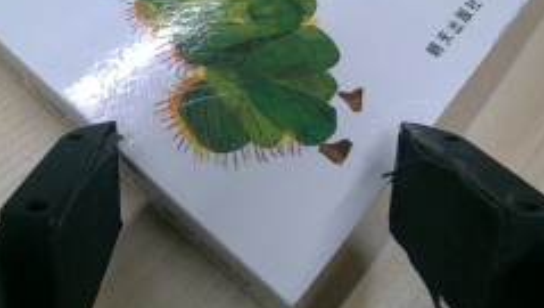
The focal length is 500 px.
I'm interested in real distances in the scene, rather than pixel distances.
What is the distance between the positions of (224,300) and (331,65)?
0.056 metres

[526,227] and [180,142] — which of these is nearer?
[526,227]

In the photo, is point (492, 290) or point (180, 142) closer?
point (492, 290)

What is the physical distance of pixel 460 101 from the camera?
5.62 inches

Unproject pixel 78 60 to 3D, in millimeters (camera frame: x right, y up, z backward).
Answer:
(-40, 19, -97)

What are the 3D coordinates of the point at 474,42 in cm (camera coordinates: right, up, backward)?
(4.7, 2.6, -12.0)

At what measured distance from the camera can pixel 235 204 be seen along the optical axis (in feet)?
0.302

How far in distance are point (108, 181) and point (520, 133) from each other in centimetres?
11.4

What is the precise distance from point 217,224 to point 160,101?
0.089ft

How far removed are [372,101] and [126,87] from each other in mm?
51

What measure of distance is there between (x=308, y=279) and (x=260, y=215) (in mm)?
14

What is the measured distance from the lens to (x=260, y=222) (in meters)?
0.092

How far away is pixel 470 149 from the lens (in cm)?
8.7

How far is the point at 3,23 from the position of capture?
98 millimetres

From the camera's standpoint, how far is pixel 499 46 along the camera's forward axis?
0.153 m

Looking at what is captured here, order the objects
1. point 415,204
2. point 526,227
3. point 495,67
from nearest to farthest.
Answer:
1. point 526,227
2. point 415,204
3. point 495,67

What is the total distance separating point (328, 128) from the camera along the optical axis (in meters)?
0.102

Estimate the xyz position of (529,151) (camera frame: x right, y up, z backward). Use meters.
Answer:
(0.069, 0.001, -0.141)

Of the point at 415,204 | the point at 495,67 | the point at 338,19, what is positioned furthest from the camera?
the point at 495,67

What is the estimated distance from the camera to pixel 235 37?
106mm

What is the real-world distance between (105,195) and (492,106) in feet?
0.366

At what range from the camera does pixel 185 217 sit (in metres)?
0.091

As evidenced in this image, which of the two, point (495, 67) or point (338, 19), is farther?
point (495, 67)
